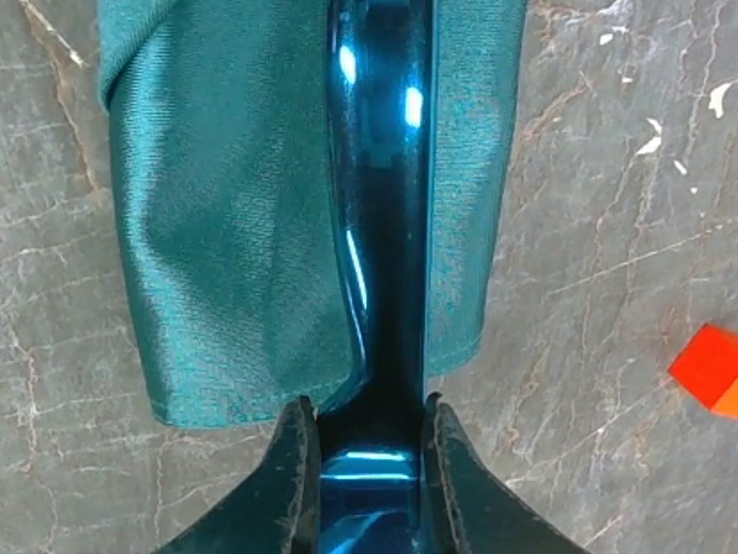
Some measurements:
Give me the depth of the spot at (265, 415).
About 18.9 centimetres
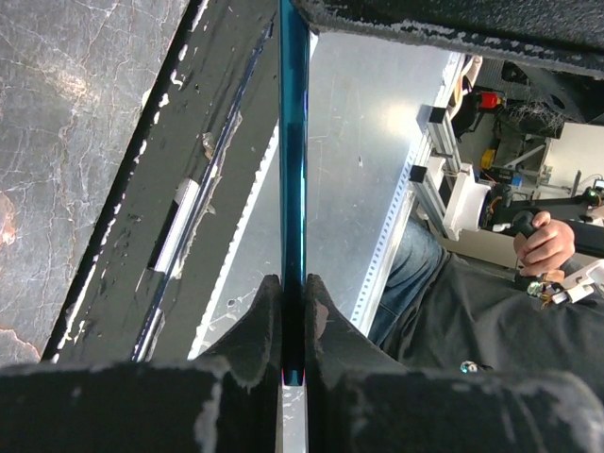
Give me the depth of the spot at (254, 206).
About 36.2 centimetres
